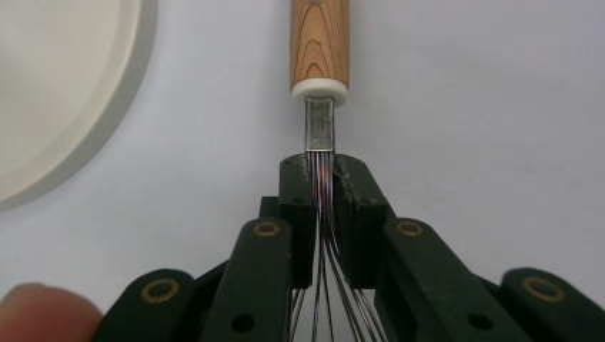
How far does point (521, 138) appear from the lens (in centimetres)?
12.9

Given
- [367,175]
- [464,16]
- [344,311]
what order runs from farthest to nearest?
1. [464,16]
2. [344,311]
3. [367,175]

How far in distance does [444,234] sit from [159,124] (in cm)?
14.0

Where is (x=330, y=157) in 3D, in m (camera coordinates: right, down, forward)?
(0.009, -0.004, 0.101)

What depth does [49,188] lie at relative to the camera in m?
0.153

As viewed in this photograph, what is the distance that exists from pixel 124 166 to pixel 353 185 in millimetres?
121

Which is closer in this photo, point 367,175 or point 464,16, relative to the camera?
point 367,175

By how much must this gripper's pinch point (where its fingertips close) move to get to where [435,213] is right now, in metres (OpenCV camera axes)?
(0.048, 0.011, 0.019)

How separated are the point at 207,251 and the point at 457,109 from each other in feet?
0.419

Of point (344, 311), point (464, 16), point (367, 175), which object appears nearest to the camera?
point (367, 175)

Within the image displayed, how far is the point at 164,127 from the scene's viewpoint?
15.0 centimetres

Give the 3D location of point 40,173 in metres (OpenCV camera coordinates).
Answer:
(-0.123, 0.001, 0.145)

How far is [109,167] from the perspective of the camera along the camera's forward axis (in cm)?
15.2

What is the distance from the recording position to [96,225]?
15.1 centimetres

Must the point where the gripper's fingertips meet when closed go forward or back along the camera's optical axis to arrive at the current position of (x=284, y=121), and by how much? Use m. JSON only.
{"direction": "forward", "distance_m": 0.030}

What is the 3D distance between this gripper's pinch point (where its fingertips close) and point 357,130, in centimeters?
3.8

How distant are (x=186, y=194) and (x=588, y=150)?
0.173 meters

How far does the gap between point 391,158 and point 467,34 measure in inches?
2.50

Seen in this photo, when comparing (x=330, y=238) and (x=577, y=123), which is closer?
(x=330, y=238)

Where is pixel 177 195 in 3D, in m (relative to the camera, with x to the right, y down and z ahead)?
(-0.059, 0.012, 0.147)

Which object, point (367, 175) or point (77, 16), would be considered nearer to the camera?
point (367, 175)

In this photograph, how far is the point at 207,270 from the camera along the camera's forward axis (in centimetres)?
14.2

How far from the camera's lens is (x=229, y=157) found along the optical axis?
0.144 m

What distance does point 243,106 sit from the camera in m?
0.145

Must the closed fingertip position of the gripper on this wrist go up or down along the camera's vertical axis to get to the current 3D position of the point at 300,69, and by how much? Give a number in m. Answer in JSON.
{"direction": "up", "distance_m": 0.040}

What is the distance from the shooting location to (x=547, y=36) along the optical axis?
5.12 inches

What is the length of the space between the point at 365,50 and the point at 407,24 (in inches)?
0.84
